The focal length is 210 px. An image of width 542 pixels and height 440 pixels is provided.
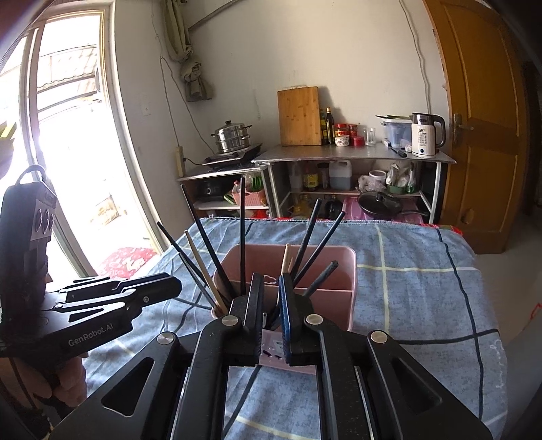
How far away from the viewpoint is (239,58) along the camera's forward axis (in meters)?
1.24

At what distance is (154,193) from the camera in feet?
4.25

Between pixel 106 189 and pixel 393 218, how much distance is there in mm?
4282

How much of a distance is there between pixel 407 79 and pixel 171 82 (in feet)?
5.69

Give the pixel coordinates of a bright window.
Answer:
[68,135]

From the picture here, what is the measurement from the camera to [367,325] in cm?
25.9

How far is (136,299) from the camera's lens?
0.12 m

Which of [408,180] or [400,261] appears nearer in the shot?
[400,261]

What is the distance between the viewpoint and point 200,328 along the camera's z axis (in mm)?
310

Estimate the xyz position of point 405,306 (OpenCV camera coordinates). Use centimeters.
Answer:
(21.6, 12.6, 26.4)

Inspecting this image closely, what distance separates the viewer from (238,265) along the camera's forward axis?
9.92 inches

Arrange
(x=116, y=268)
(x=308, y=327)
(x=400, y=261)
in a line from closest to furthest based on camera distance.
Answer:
(x=308, y=327) < (x=400, y=261) < (x=116, y=268)

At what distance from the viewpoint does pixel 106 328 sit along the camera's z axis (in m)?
0.08

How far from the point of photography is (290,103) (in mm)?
1310

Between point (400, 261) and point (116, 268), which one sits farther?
point (116, 268)

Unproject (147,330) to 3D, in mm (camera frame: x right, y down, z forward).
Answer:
(-231, 196, 309)

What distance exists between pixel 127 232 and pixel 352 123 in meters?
3.00

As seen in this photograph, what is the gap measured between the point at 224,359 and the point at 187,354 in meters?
0.01
